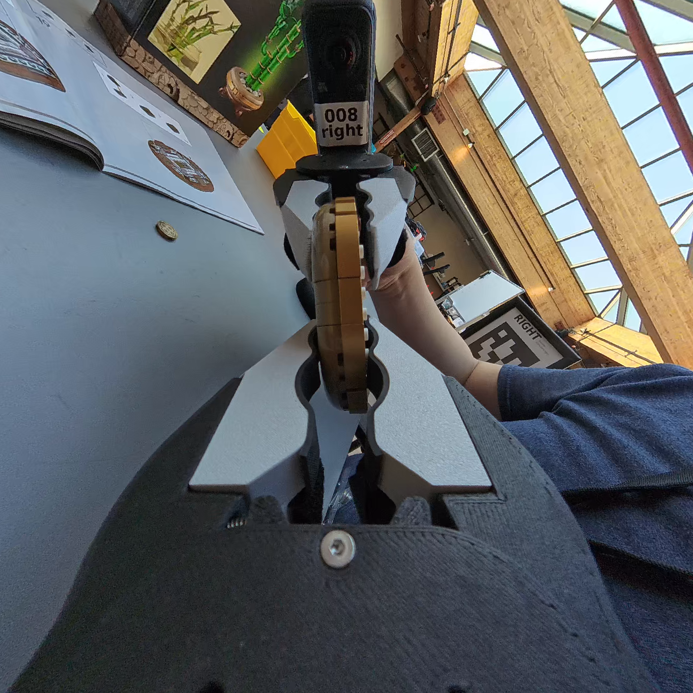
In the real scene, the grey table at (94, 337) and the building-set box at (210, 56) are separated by 40.0 cm, point to point.
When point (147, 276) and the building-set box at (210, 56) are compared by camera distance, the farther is the building-set box at (210, 56).
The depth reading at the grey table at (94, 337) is 14.8 cm.
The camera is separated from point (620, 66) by 452.3 cm.
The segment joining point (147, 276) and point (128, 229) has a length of 4.0 cm.
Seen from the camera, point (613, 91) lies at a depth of 465.8 cm.
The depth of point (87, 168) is 20.0 cm.
